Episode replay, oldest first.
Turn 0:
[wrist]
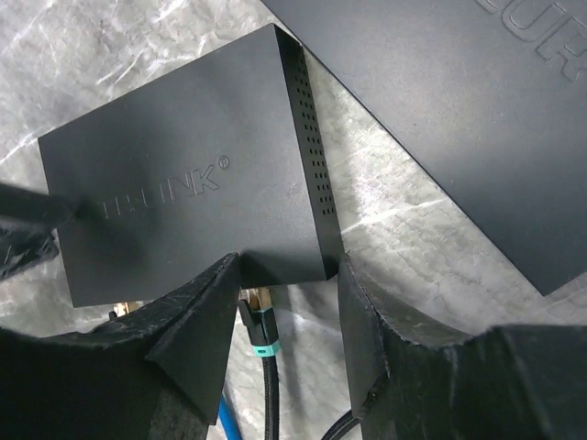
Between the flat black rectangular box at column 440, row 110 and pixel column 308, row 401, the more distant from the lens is pixel column 308, row 401.
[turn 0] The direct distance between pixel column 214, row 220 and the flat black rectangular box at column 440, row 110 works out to 98 mm.
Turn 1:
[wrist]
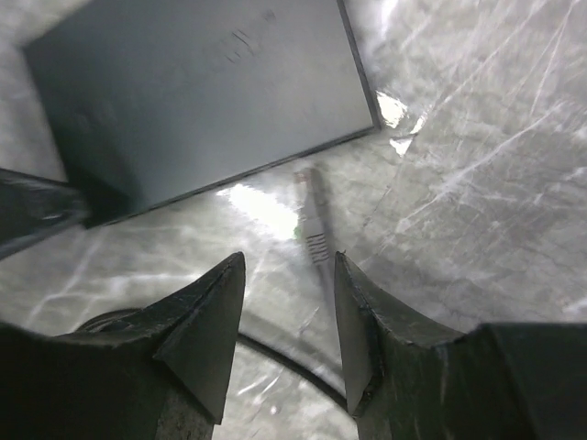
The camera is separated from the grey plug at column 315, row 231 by 175 mm.
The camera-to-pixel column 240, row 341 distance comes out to 199 mm.
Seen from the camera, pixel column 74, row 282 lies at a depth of 236 mm.
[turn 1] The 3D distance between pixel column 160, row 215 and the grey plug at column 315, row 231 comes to 92 mm.
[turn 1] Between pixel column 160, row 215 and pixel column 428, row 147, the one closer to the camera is pixel column 428, row 147.
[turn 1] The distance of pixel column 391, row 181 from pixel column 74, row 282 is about 212 mm.
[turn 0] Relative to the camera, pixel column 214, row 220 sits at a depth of 155 mm.
